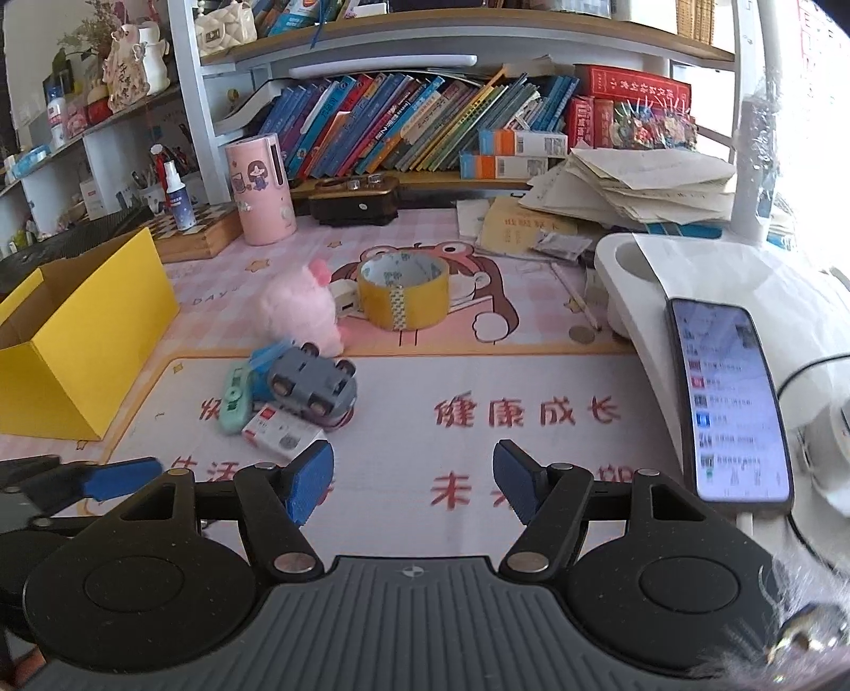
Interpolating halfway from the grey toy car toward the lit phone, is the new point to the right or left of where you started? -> right
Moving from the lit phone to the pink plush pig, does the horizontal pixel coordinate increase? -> no
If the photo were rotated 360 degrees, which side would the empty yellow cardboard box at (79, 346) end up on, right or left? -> left
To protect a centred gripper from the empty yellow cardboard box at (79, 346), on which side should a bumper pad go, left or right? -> left
